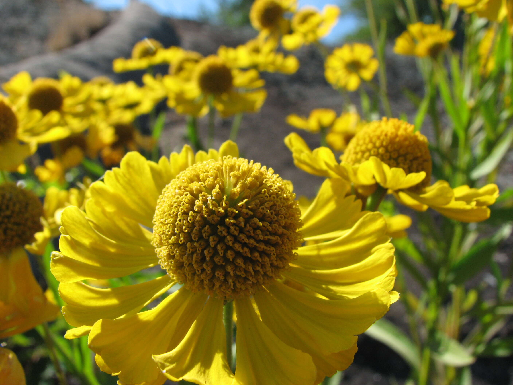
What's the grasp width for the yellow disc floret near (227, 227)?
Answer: 0.8 inches.
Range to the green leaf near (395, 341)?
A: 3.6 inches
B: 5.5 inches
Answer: B
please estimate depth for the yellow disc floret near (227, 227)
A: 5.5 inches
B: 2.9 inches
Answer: B
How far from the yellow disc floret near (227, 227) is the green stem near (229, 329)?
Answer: 0.6 inches.
